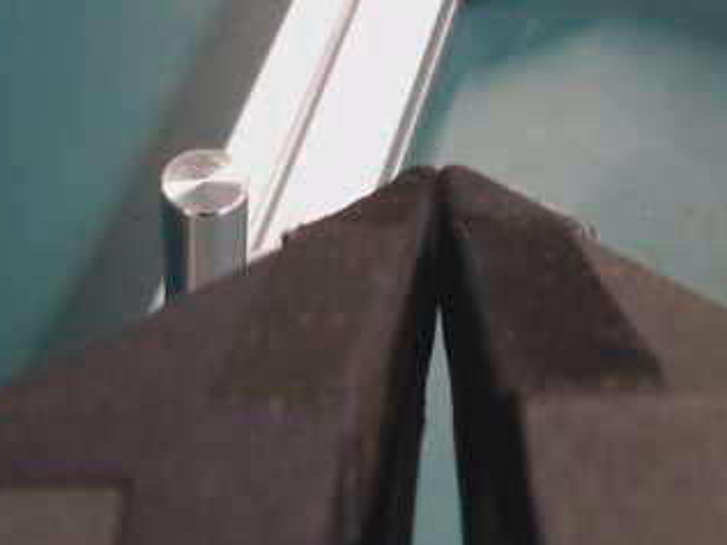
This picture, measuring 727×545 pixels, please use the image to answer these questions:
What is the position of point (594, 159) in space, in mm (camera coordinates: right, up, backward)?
(50, 24, -312)

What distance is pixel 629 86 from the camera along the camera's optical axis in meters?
0.327

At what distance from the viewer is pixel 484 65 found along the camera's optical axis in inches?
12.89

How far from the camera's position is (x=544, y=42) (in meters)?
0.334

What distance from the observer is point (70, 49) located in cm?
32.1

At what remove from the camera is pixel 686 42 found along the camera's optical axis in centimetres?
33.8

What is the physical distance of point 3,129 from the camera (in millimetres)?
304

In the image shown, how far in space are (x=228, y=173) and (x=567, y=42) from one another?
16.0cm

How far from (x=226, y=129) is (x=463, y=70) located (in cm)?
5.6

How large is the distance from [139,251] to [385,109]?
0.496 ft

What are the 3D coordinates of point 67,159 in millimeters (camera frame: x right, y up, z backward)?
(-61, 23, -301)

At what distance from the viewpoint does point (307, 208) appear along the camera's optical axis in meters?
0.265

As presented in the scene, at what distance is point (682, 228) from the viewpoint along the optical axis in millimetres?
148

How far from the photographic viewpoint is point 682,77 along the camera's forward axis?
1.084 ft

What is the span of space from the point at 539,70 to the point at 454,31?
22 mm

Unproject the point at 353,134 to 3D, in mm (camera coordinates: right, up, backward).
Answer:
(-2, 26, -278)
